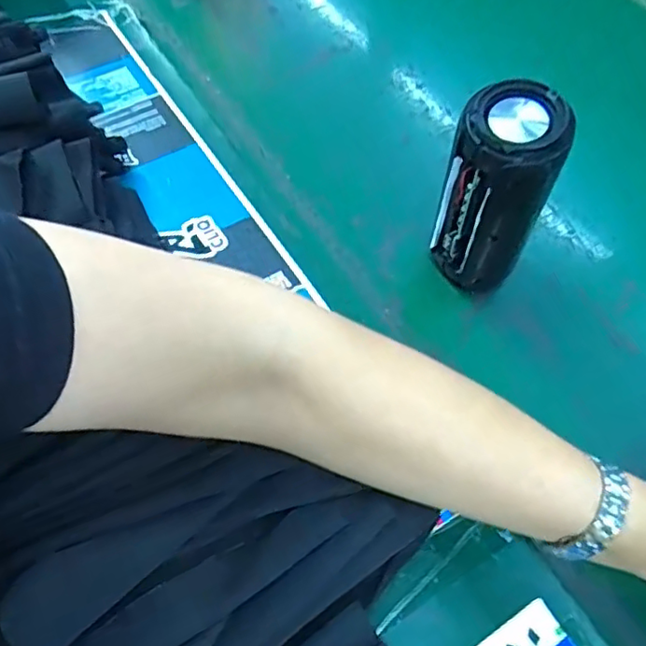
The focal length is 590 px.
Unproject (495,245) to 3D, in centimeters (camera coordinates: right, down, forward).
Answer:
(11.1, -5.0, 38.2)

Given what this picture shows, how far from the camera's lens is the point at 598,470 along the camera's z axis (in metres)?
0.289

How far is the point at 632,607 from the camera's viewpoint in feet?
1.075

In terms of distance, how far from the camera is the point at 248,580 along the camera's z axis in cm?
27.8

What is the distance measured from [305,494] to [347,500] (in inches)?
0.84

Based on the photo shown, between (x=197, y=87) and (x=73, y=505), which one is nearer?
(x=73, y=505)

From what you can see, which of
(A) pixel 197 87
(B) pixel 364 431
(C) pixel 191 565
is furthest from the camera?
(A) pixel 197 87

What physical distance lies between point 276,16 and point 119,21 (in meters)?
0.150

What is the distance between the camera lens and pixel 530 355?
434 millimetres

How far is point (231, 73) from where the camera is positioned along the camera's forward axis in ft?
1.875

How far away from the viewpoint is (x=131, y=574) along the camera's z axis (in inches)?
10.65

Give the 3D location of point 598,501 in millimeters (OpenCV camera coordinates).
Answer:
(130, 84, 278)

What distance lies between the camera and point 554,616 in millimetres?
319

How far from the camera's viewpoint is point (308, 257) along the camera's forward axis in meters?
0.443

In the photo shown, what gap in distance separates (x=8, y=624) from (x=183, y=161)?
0.342 meters

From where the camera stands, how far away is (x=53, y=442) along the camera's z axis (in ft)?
0.898

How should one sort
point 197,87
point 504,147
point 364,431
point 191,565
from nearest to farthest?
point 364,431, point 191,565, point 504,147, point 197,87

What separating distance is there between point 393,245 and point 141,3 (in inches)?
14.09

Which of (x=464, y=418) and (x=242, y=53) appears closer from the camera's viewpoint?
(x=464, y=418)

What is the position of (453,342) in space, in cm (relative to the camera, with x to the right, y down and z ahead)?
(9.6, 1.4, 43.5)

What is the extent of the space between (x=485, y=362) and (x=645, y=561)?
0.570 ft

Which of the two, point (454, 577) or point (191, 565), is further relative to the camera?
point (454, 577)

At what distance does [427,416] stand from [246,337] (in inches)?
3.44
